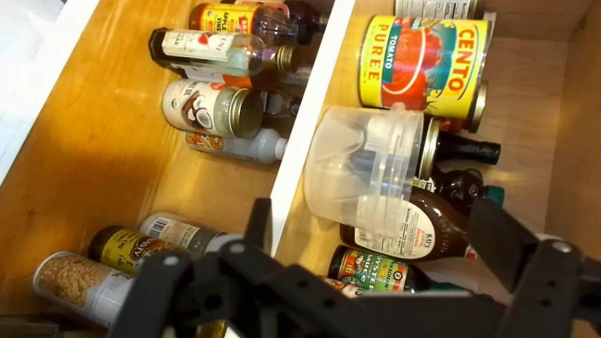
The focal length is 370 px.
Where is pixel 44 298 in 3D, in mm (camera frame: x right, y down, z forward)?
(-289, 147, 412)

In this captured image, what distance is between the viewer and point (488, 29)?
0.346m

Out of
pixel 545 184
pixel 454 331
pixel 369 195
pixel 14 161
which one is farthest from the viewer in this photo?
pixel 545 184

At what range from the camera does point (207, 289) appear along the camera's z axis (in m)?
0.111

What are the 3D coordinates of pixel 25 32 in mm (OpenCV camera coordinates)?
(-631, -313, 844)

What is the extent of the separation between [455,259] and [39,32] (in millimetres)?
1012

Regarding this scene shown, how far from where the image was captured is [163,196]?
58.3 centimetres

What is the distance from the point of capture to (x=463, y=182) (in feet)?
1.463

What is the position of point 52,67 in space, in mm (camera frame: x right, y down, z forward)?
(-272, -111, 403)

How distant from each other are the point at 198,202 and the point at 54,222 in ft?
0.743

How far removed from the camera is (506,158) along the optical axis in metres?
0.509

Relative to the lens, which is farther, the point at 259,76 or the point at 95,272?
the point at 259,76

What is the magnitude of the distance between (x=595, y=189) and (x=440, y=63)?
19.9cm

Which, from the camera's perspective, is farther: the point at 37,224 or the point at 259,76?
the point at 259,76

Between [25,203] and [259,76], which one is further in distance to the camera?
[259,76]

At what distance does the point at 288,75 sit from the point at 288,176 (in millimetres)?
243

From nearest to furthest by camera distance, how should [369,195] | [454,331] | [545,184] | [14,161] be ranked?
1. [454,331]
2. [369,195]
3. [14,161]
4. [545,184]

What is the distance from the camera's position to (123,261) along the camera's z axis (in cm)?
44.8

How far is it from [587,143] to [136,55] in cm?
55.4

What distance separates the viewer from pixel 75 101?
0.419 m

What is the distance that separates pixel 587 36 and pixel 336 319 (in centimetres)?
56.7

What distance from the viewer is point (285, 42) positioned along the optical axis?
0.522 metres

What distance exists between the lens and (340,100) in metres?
0.344
